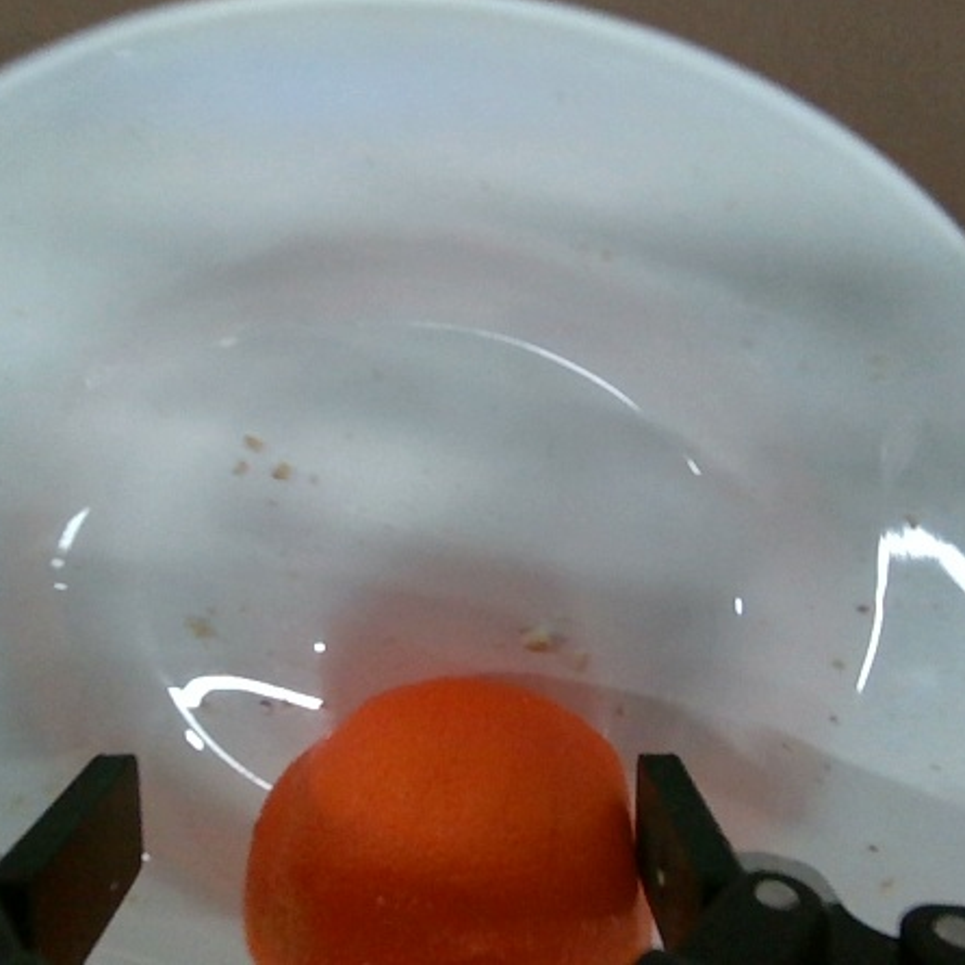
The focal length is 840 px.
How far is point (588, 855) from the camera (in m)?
0.14
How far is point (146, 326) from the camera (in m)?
0.14
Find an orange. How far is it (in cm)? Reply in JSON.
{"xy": [447, 827], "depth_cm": 13.2}
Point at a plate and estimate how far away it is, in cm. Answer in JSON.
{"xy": [393, 356], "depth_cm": 14.8}
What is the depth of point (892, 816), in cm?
17.1
